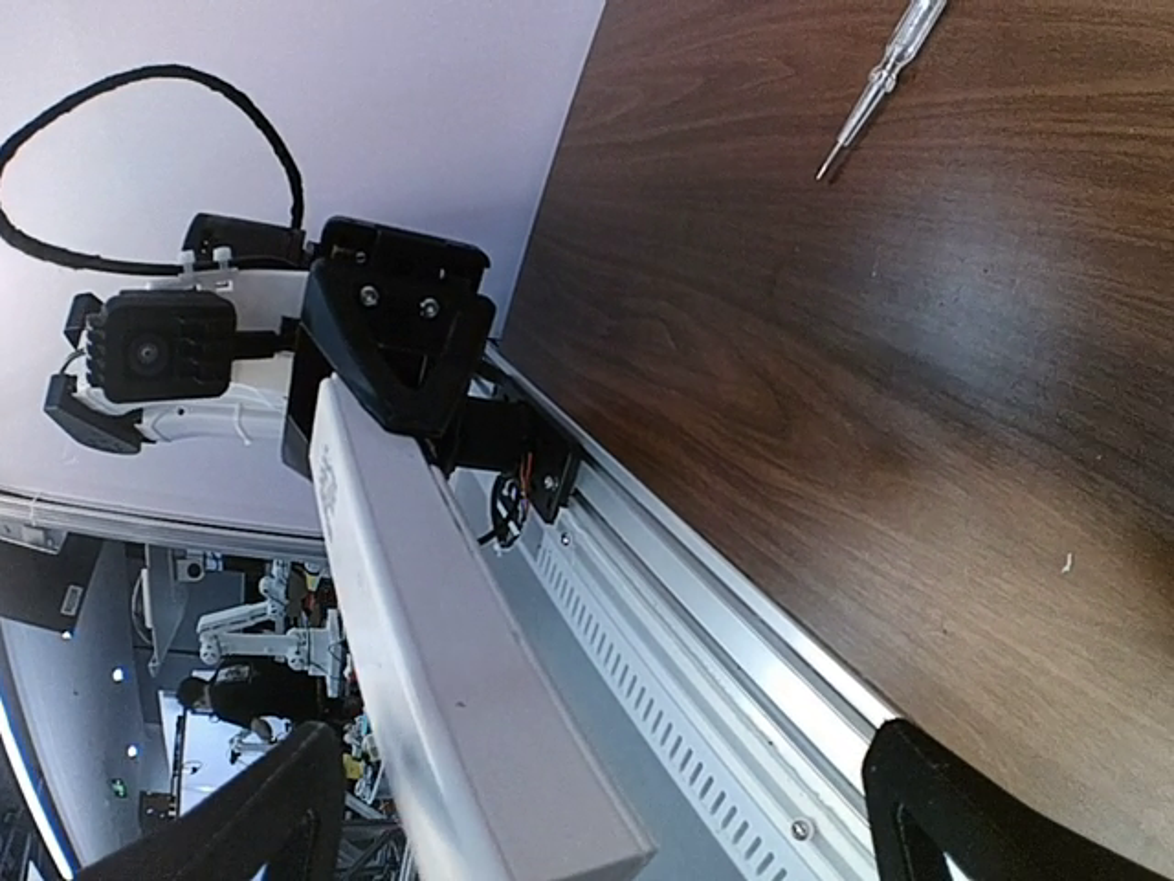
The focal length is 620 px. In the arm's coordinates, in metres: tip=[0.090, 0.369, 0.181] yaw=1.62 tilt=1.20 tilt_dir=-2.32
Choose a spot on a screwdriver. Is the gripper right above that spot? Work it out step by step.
Screwdriver: at (885, 83)
Spot straight below the gripper: (606, 770)
Error right in the image ≈ 0.001 m
Error up in the image ≈ 0.260 m
Image right, in the arm's axes = (cos(yaw), sin(yaw)) = (cos(1.62), sin(1.62)) = (-0.049, 0.999)
Image up, in the arm's axes = (-sin(yaw), cos(yaw)) = (-0.999, -0.049)
Move = error right × image right + error up × image up = 0.001 × (-0.049, 0.999) + 0.260 × (-0.999, -0.049) = (-0.260, -0.012) m
New position = tip + move = (0.090, 0.369) + (-0.260, -0.012) = (-0.170, 0.357) m
Distance to move = √((-0.260)² + (-0.012)²) = 0.260 m
Lined up (within 0.02 m)? 0.260 ≥ 0.02, so no
